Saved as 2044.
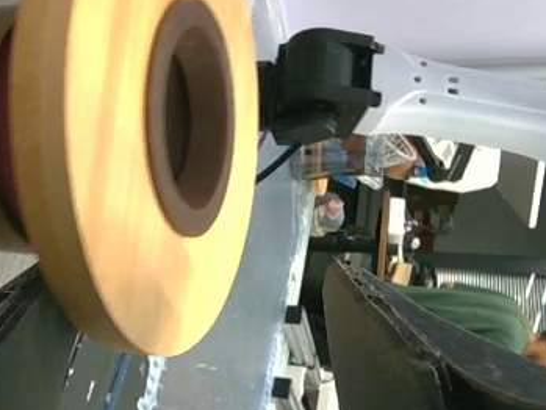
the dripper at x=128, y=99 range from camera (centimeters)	12.2
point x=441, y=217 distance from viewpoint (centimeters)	390.1
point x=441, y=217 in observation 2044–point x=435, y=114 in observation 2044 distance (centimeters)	352.0
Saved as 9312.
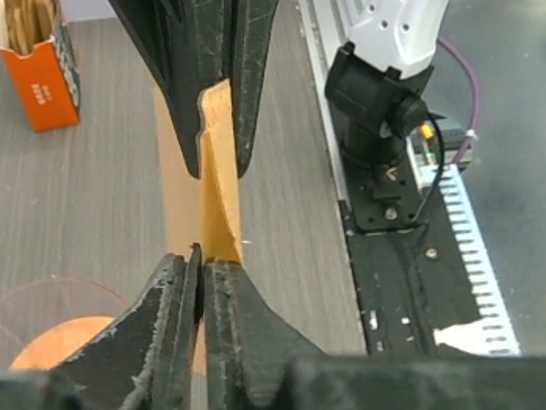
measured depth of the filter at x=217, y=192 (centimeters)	13.5
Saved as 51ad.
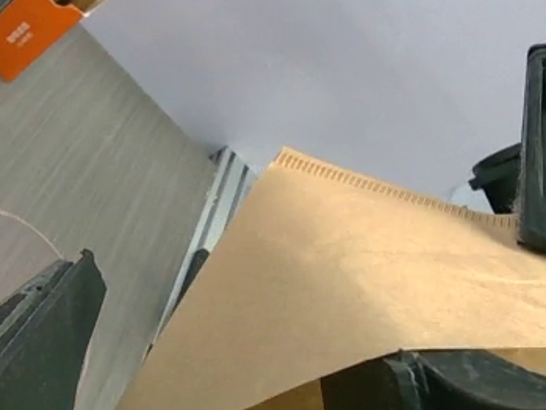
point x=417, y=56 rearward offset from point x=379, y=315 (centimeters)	68.1
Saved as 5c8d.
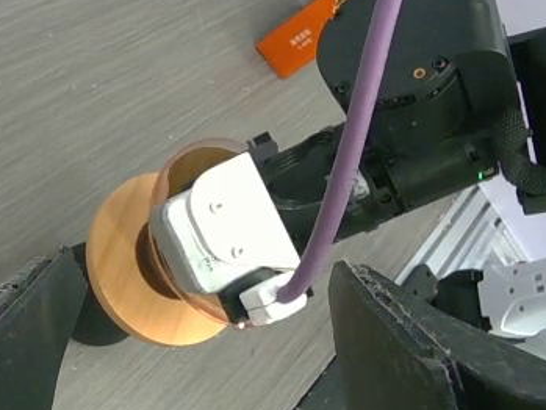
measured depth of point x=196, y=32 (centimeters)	69.5
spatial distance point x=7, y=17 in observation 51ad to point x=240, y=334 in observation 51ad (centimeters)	54.0
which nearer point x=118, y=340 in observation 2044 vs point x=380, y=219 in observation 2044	point x=118, y=340 in observation 2044
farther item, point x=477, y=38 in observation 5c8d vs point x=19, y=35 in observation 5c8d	point x=19, y=35 in observation 5c8d
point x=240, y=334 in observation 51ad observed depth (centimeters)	12.7
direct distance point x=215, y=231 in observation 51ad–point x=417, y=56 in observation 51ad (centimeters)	33.7
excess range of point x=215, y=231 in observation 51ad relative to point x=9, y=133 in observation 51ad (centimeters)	20.6
